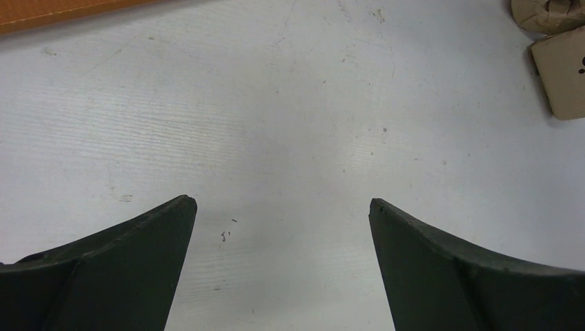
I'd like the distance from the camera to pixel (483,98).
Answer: 15.2 inches.
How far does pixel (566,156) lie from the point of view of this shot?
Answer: 17.7 inches.
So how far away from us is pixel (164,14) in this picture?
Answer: 9.7 inches.
